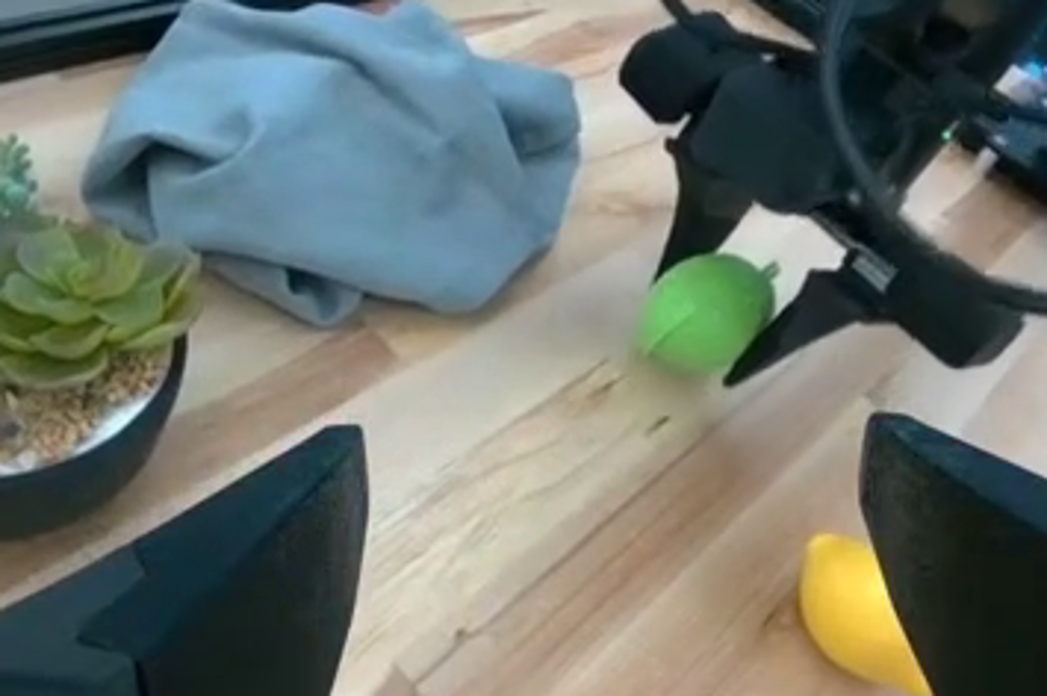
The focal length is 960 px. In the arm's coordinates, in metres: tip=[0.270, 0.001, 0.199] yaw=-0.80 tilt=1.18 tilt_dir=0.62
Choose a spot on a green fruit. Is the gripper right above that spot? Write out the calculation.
Green fruit: pixel (706, 311)
Going straight down, the gripper lands: below the image
Offset right in the image ≈ 0.125 m
Offset up in the image ≈ 0.215 m
Image right, in the arm's axes = (cos(yaw), sin(yaw)) = (cos(-0.80), sin(-0.80)) = (0.697, -0.717)
Image up, in the arm's axes = (-sin(yaw), cos(yaw)) = (0.717, 0.697)
Move = offset right · image right + offset up · image up = 0.125 · (0.697, -0.717) + 0.215 · (0.717, 0.697) = (0.241, 0.060) m
Goal = tip + move = (0.270, 0.001) + (0.241, 0.060) = (0.511, 0.061) m
Length of the move = √(0.241² + 0.060²) = 0.248 m
Lined up (within 0.02 m)? 0.248 ≥ 0.02, so no
